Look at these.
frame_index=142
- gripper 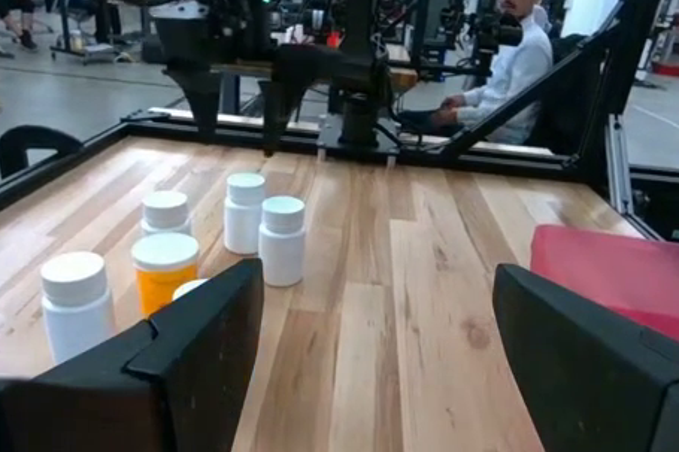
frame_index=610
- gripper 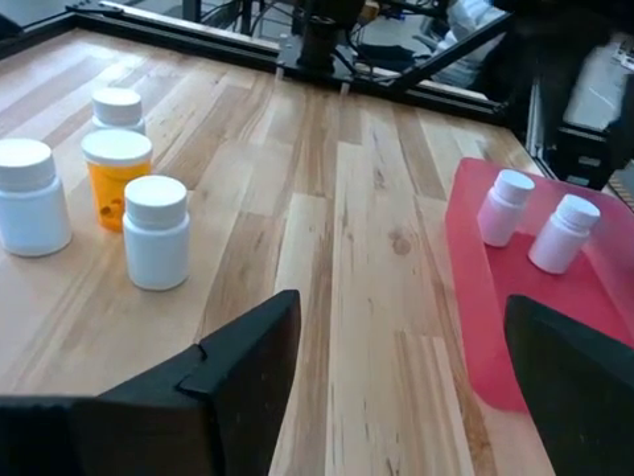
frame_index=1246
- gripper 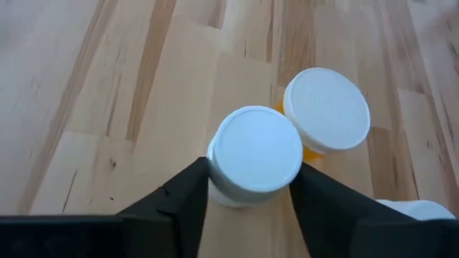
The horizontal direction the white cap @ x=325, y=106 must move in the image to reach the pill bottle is left.
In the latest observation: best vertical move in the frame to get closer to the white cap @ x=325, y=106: up
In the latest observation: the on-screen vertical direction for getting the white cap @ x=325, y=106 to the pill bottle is down
